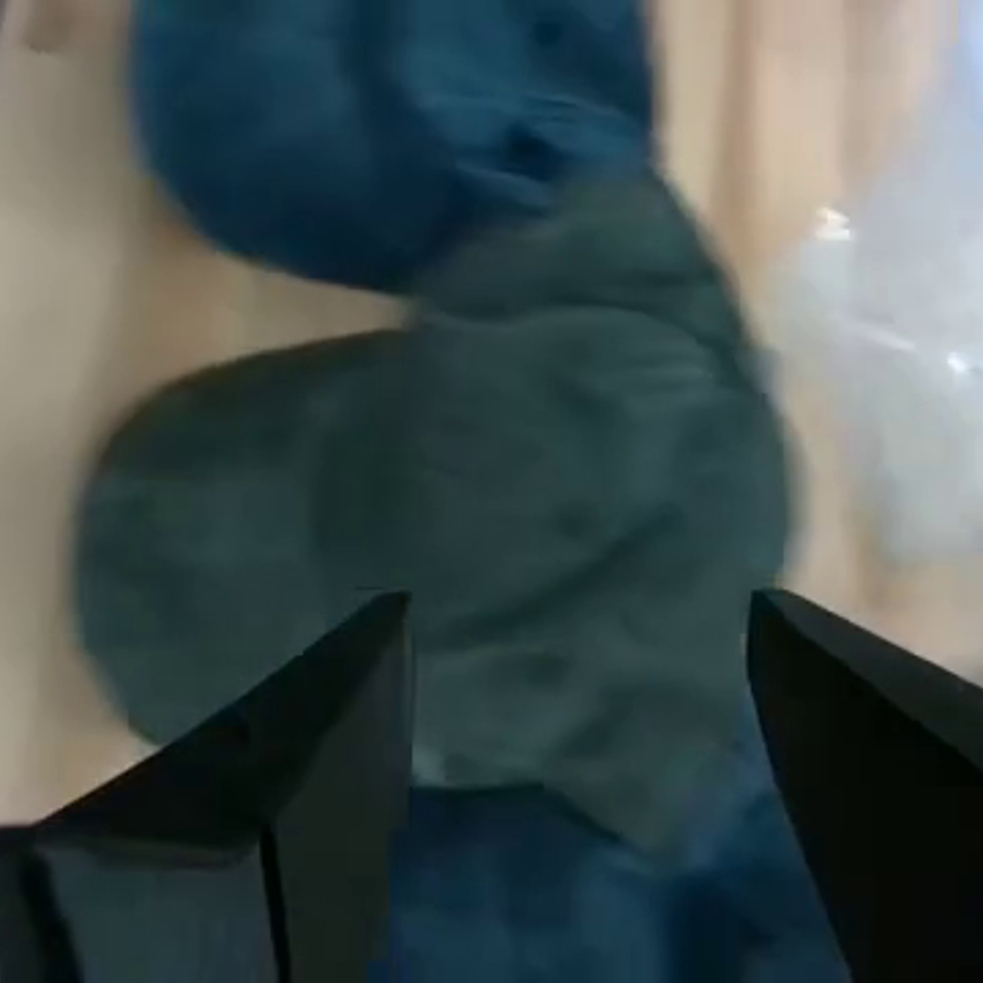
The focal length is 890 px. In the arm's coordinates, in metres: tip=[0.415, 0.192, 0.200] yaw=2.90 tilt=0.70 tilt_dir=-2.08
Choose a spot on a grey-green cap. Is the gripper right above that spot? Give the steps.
Grey-green cap: pixel (465, 547)
Where the gripper would land: (440, 714)
Error right in the image ≈ 0.001 m
Error up in the image ≈ 0.041 m
Image right, in the arm's axes = (cos(yaw), sin(yaw)) = (cos(2.90), sin(2.90)) = (-0.971, 0.239)
Image up, in the arm's axes = (-sin(yaw), cos(yaw)) = (-0.239, -0.971)
Move = error right × image right + error up × image up = 0.001 × (-0.971, 0.239) + 0.041 × (-0.239, -0.971) = (-0.011, -0.040) m
Goal = tip + move = (0.415, 0.192) + (-0.011, -0.040) = (0.404, 0.152) m
Length of the move = √((-0.011)² + (-0.040)²) = 0.041 m
Lined up (within 0.02 m)? 0.041 ≥ 0.02, so no
